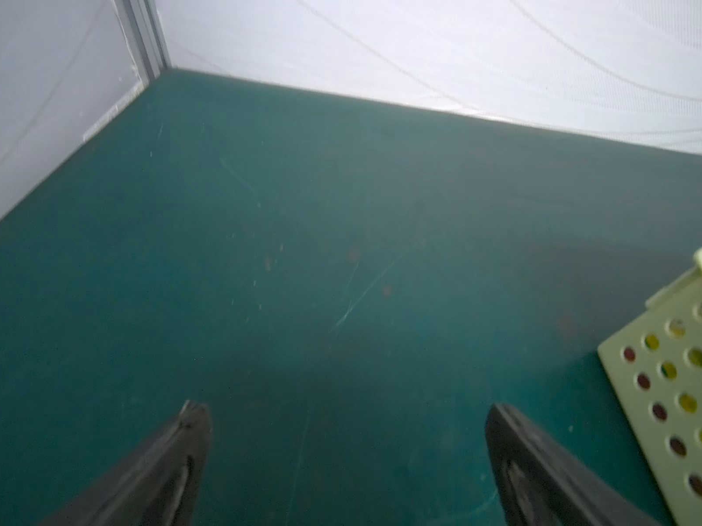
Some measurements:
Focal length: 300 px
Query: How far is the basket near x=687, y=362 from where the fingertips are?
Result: 16.6 cm
